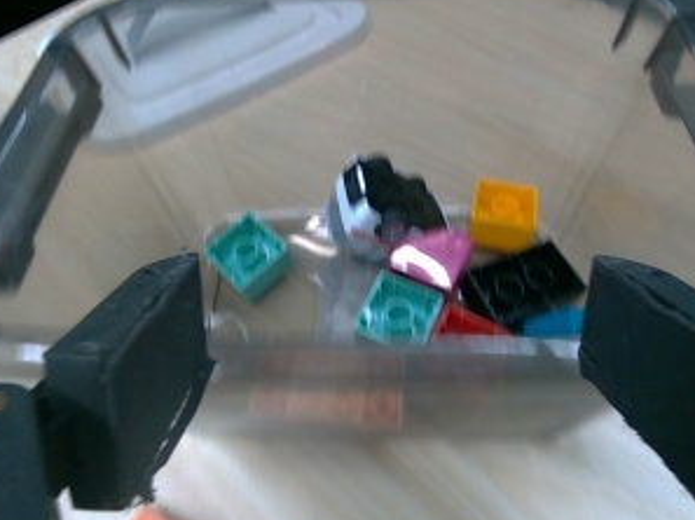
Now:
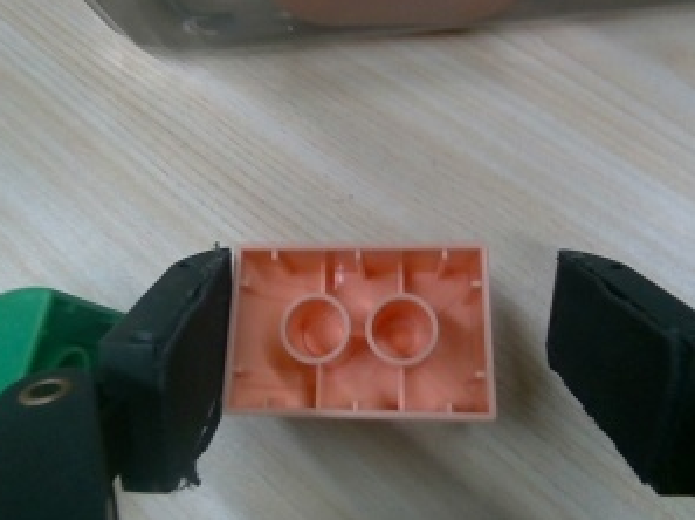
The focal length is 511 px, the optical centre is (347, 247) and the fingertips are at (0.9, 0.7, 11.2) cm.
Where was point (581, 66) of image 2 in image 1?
[443, 474]
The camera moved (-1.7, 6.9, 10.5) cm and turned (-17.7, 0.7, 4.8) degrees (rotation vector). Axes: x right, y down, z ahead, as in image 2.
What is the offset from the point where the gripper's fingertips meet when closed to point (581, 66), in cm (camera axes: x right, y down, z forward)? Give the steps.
Match in image 1: (443, 474)
Lens distortion: small
Corrected for the turn = (443, 474) rotated by (17.7, -0.7, -4.8) degrees = (440, 295)
Shift in y = 295 - 66 = 229 px
Pixels from centre = 295 - 247 = 48 px
Depth = (focal length × move down - pixels from centre × move ahead) / shift = (511 × 6.9 - 48 × 10.5) / 229 = (3525.9 - 504) / 229 = 3021.9 / 229 = 13.2 cm
Right of the camera = (x - centre x) × depth / focal length = (581 - 347) × 13.2 / 511 = 6.0 cm
Down from the camera = (y - centre y) × depth / focal length = (66 - 247) × 13.2 / 511 = -4.7 cm
From the fingertips = (right, down, depth) - fingertips = (6.0, -4.7, 13.2) - (0.9, 0.7, 11.2) = (5.1, -5.4, 2.0) cm
Between the fingers? no
